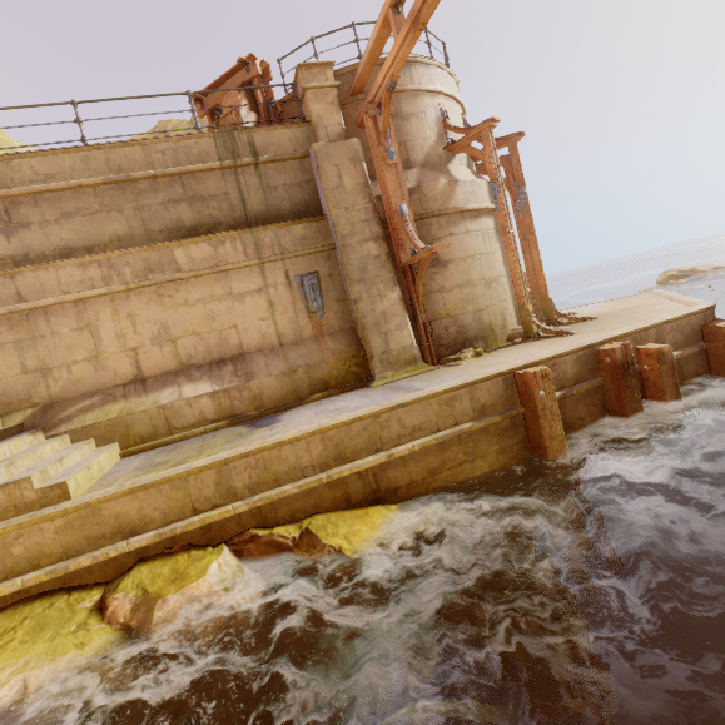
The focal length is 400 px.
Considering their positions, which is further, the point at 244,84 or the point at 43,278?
the point at 244,84

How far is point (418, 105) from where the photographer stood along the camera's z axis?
30.5ft

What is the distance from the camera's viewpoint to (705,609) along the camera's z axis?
14.5ft

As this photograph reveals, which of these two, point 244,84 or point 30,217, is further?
point 244,84

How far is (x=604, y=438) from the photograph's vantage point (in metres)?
7.44

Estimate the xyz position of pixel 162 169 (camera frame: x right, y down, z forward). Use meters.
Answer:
(-3.99, -3.84, 7.75)

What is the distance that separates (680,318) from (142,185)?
35.6ft

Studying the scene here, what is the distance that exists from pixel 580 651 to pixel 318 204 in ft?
28.0

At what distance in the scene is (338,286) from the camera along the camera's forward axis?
879 cm

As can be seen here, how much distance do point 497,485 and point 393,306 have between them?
159 inches

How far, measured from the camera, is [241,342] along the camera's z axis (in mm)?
8236

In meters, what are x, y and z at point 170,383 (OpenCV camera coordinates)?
(-3.74, 0.41, 7.73)

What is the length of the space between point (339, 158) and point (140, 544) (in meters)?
7.90

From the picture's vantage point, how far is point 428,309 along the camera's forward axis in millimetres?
9129

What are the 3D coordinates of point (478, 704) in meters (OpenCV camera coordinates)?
(1.11, 3.26, 3.97)

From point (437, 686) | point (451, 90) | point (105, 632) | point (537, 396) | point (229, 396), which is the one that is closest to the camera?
point (437, 686)

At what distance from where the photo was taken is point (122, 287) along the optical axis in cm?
744

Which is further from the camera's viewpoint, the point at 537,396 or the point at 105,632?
the point at 537,396

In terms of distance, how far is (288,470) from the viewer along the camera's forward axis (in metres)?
5.80

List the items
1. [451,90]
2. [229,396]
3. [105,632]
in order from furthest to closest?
[451,90], [229,396], [105,632]

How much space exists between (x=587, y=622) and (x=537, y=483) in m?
2.65

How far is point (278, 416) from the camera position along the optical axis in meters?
7.60

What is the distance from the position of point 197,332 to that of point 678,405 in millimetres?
9080
